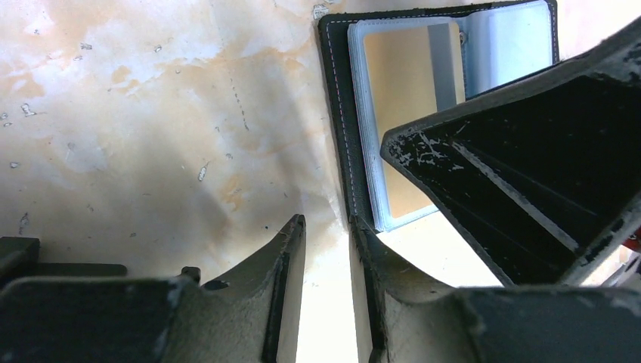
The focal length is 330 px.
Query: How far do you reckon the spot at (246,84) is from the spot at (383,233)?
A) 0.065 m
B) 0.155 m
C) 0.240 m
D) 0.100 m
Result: D
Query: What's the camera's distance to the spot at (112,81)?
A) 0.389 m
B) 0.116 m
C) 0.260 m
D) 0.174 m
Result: B
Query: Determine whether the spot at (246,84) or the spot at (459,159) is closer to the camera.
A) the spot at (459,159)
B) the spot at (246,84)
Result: A
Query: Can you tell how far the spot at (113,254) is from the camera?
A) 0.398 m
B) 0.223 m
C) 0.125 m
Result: C
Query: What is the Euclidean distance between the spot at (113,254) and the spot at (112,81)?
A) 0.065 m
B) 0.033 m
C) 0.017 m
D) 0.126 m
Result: A
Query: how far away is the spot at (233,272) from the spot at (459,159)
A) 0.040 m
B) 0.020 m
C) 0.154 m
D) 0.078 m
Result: D
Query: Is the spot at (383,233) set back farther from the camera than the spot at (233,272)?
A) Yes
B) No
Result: A
